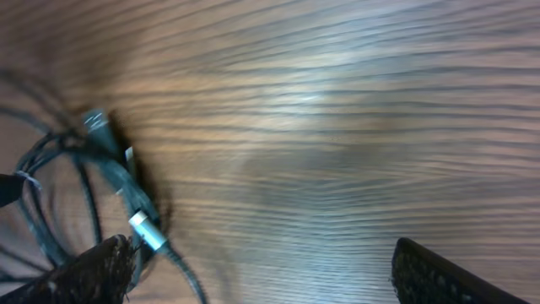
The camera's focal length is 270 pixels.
Q: Which one is more distant from the lens: pixel [40, 65] or pixel [461, 288]?
A: pixel [40, 65]
Q: I want to know how far pixel [461, 288] is from pixel [40, 65]. Measure in centimetres.
A: 27.9 cm
Q: What's the distance from my viewpoint to pixel [218, 198], in centimetres?
A: 18.6 cm
Q: What's the camera's distance to pixel [84, 59], in centimetres?
A: 19.5 cm
